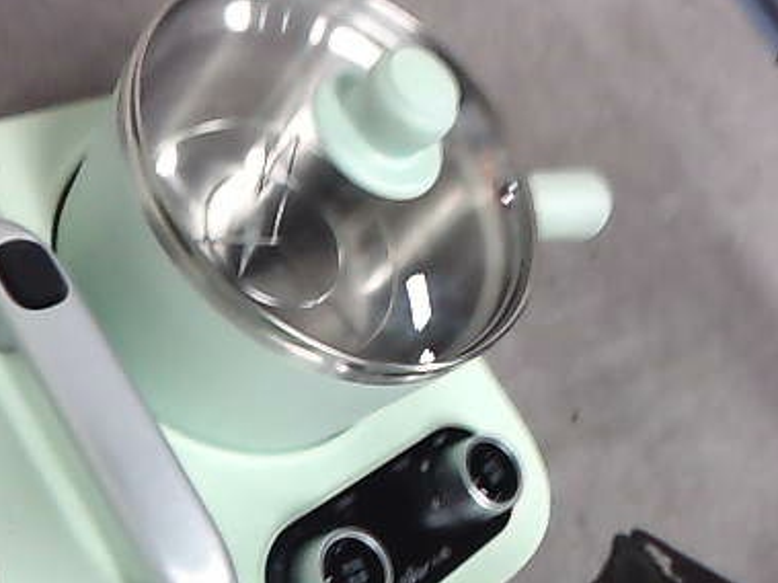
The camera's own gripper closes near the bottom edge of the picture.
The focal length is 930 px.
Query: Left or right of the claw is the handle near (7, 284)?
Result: left
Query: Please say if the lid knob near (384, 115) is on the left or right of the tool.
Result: right
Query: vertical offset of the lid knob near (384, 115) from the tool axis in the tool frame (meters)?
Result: up 0.036 meters
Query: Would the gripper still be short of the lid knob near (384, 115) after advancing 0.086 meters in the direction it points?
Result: yes
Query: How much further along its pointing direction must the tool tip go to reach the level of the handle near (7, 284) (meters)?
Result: 0.145 meters
